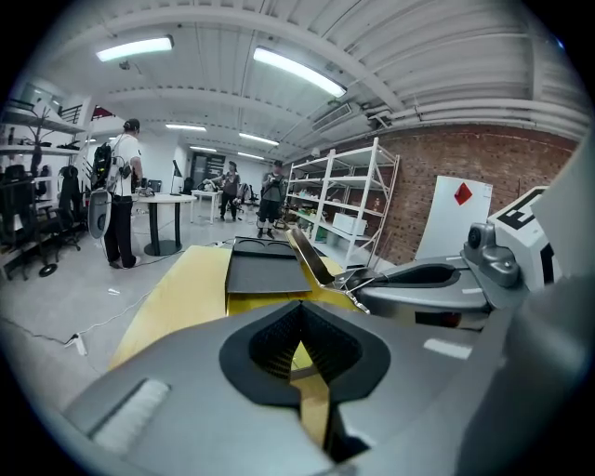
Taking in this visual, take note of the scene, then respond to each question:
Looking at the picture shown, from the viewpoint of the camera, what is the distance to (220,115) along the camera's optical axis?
8949mm

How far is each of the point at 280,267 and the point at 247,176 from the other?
20.014 meters

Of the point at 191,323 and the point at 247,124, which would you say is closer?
the point at 191,323

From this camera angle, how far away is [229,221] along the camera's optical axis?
452.83 inches

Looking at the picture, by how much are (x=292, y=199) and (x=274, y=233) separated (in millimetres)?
6260

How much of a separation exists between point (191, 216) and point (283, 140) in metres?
12.276

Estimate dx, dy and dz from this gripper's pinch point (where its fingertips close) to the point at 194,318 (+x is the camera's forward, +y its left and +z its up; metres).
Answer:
(0.539, 0.649, -0.435)

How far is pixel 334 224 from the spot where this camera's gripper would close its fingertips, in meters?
8.080

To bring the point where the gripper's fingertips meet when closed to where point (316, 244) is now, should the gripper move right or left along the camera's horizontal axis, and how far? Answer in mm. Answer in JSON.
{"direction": "right", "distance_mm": 917}

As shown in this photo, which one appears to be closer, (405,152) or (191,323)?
(191,323)

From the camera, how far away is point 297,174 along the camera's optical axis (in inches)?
564.24

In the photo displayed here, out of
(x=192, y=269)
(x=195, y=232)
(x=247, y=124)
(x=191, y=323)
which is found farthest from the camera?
(x=247, y=124)

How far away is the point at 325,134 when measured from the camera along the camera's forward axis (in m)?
9.219

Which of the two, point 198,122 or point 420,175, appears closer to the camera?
point 420,175

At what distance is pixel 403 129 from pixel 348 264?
26.394 feet

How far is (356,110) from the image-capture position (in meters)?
6.069

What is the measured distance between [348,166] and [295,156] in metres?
10.802

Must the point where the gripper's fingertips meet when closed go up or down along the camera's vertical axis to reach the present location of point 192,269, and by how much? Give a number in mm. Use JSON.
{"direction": "down", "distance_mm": 239}

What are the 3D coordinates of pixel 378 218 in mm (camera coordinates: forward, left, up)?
(7218, -4250, 1043)

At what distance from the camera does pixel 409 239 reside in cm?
585.4

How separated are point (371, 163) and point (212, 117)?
1394.0cm

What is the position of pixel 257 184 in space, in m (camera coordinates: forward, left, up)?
(18.014, 6.139, 7.126)

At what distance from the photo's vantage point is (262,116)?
9.302 meters

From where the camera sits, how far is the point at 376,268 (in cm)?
721.5

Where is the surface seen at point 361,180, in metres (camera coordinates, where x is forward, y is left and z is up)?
(6.096, -2.777, 2.642)

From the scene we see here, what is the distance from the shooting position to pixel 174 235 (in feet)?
21.851

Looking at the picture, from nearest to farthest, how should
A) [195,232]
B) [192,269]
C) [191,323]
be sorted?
[191,323]
[192,269]
[195,232]
